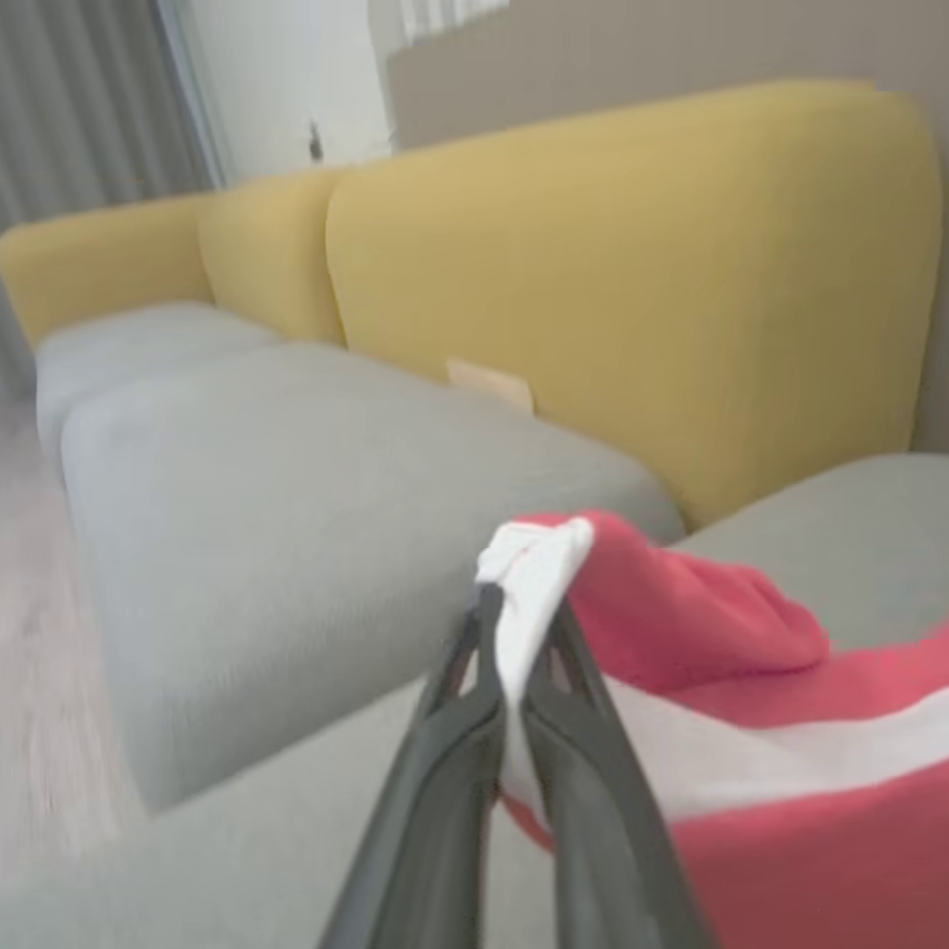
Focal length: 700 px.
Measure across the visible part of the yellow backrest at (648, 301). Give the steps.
True size ~ 46.5 cm
Opposite edges: (614, 112), (687, 516)
Size in pixels = sqrt((687 - 614)**2 + (516 - 112)**2) = 411 px
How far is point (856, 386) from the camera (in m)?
0.730
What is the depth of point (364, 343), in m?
1.463
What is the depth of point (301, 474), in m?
0.765
